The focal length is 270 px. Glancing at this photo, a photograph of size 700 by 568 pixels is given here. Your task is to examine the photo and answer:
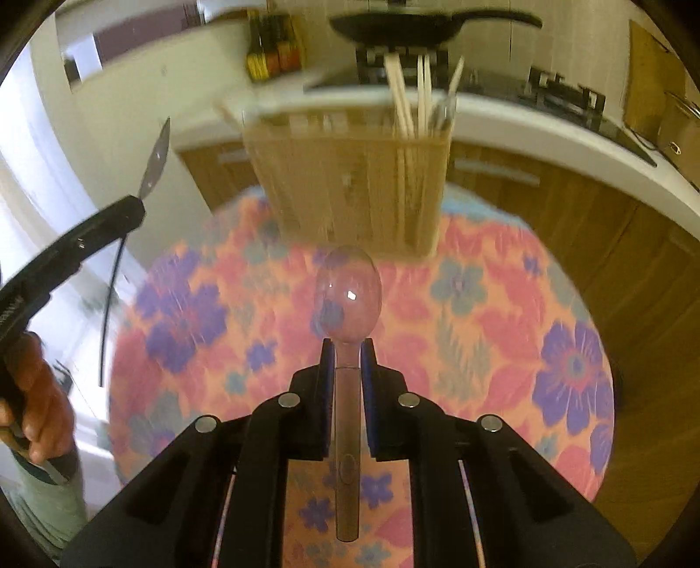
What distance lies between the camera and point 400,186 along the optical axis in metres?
0.205

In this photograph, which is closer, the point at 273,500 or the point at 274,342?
the point at 273,500

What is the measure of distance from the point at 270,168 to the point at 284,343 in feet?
0.550

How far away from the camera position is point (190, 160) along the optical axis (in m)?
0.534

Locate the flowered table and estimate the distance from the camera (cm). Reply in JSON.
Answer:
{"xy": [503, 315], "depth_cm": 22.9}

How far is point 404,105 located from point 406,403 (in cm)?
22.9

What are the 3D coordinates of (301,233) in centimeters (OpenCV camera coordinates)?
(-5.4, -5.8, 30.3)

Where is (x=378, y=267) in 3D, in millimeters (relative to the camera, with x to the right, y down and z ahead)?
(32, -17, 280)

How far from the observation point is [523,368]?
0.644 feet

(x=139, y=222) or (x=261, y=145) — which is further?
(x=261, y=145)

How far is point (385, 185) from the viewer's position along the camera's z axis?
0.684 feet

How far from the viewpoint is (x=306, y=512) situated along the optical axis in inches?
6.06

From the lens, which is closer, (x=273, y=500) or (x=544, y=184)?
(x=273, y=500)

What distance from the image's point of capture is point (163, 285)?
1.019 feet

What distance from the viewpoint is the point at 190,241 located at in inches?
13.89

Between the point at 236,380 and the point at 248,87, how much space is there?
0.834 meters

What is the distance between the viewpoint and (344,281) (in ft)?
0.415

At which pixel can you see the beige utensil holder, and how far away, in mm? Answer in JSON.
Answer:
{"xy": [350, 188], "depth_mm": 221}

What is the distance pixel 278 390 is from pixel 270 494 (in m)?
0.188
